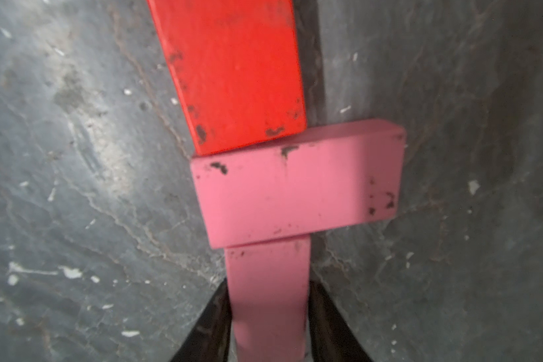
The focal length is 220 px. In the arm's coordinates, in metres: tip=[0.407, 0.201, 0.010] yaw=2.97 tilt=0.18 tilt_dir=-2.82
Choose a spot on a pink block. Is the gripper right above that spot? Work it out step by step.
Pink block: pixel (269, 308)
Going straight down, the gripper lands at: (275, 291)
Error right in the picture: about -0.004 m
Error up in the picture: about 0.008 m (measured in the arm's xy plane; from this camera angle, the point appears below the landing spot)
Picture right, in the arm's axes = (cos(yaw), sin(yaw)) = (cos(2.97), sin(2.97)) = (-0.985, 0.171)
Picture up, in the arm's axes = (-sin(yaw), cos(yaw)) = (-0.171, -0.985)
Move = error right * picture right + error up * picture up = -0.004 * (-0.985, 0.171) + 0.008 * (-0.171, -0.985) = (0.003, -0.009) m
Goal = tip + move = (0.407, 0.201) + (0.003, -0.009) = (0.410, 0.192) m
Distance to move = sqrt(0.003^2 + (-0.009)^2) = 0.009 m
Lined up (within 0.02 m)? 0.009 < 0.02, so yes
